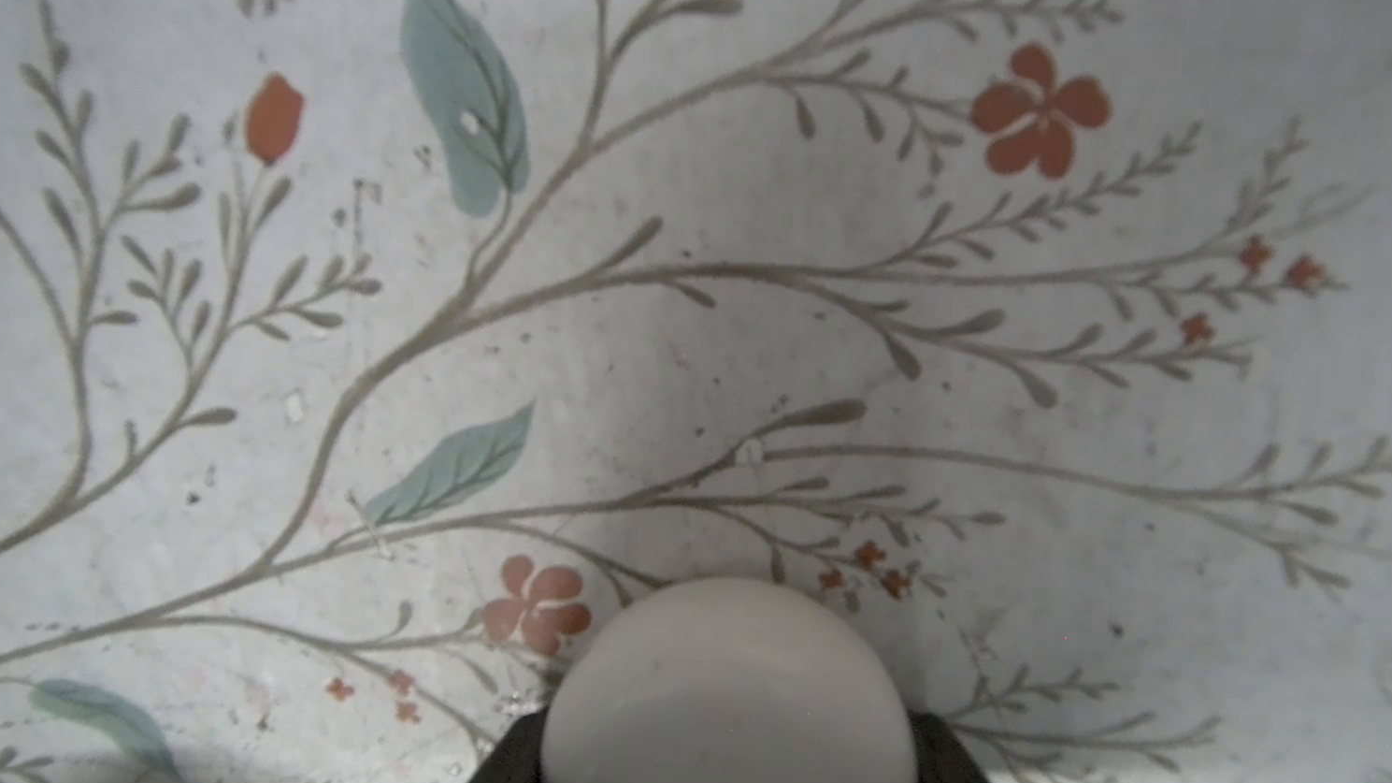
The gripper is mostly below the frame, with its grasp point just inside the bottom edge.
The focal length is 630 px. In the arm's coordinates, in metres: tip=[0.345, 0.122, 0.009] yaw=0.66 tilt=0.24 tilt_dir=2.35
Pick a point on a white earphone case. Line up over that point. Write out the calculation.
White earphone case: pixel (731, 762)
Where the gripper would land: (739, 748)
Gap right in the image ≈ 0.000 m
Gap up in the image ≈ 0.014 m (as if seen from straight overhead; perspective puts the point's pixel below the landing spot)
Image right, in the arm's axes = (cos(yaw), sin(yaw)) = (cos(0.66), sin(0.66)) = (0.790, 0.613)
Image up, in the arm's axes = (-sin(yaw), cos(yaw)) = (-0.613, 0.790)
Move = gap right × image right + gap up × image up = 0.000 × (0.790, 0.613) + 0.014 × (-0.613, 0.790) = (-0.009, 0.011) m
Goal = tip + move = (0.345, 0.122) + (-0.009, 0.011) = (0.336, 0.133) m
Length of the move = √((-0.009)² + 0.011²) = 0.014 m
Lined up to begin with (within 0.02 m)? 0.014 < 0.02, so yes
